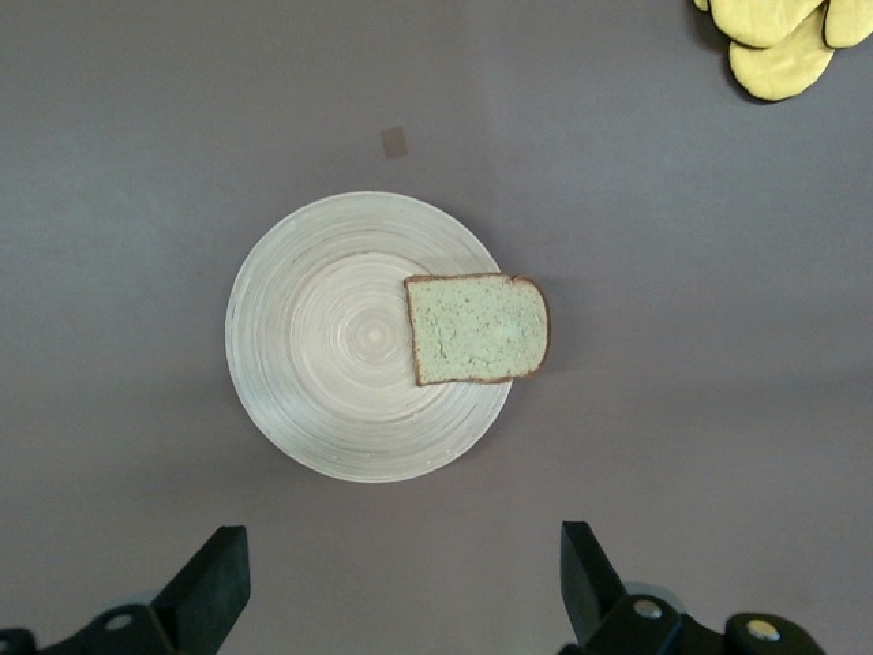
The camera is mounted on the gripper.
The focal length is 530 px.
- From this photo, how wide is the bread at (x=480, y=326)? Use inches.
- 5.5 inches.
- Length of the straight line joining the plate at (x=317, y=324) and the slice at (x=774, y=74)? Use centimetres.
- 52.7 centimetres.
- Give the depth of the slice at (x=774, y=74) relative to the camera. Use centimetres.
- 51.8 centimetres.
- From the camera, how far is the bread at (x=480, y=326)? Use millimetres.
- 526 millimetres.
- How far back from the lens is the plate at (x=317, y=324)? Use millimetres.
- 569 millimetres.
